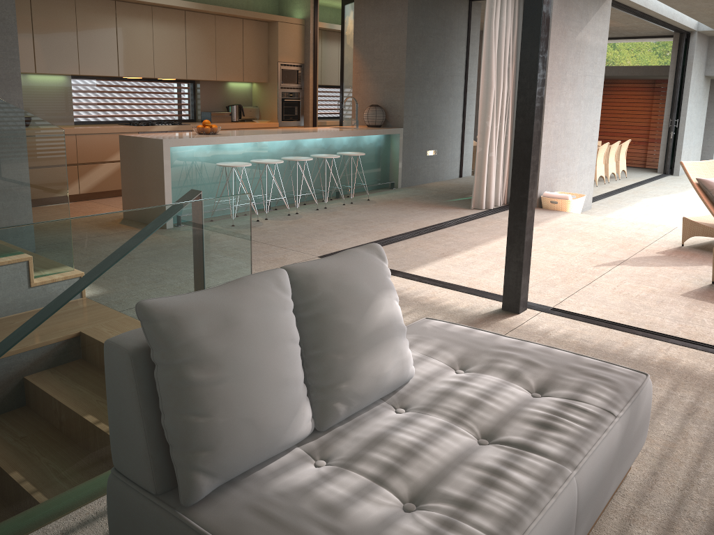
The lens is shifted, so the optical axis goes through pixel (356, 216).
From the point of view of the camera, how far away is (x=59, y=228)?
187cm

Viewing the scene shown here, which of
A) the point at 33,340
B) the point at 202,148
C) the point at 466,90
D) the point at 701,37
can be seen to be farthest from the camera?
the point at 701,37

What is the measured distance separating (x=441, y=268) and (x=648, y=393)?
292cm

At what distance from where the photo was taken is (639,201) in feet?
34.8

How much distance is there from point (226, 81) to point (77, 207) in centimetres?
353

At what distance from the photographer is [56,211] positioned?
3.99m

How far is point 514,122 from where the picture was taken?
26.2ft

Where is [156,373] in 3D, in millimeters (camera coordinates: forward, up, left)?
(1464, -376, 476)

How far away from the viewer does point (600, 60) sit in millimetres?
9151

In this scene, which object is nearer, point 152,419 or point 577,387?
point 152,419

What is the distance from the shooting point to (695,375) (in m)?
3.16

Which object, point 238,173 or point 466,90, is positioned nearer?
point 238,173

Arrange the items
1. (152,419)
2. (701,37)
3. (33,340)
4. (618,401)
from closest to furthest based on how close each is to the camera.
(152,419)
(33,340)
(618,401)
(701,37)

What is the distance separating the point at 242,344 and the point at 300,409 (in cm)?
30

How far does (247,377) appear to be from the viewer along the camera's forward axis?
61.1 inches

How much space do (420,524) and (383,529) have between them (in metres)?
0.09

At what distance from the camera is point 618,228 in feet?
22.4

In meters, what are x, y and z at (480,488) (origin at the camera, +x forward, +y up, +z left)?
(1.55, -0.69, -0.31)

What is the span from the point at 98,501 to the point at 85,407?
346 mm

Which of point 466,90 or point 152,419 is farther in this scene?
point 466,90

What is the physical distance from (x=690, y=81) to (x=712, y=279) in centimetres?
1094

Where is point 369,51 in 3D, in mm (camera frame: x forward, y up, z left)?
(9382, 2498, -196)

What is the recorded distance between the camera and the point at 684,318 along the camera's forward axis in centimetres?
405
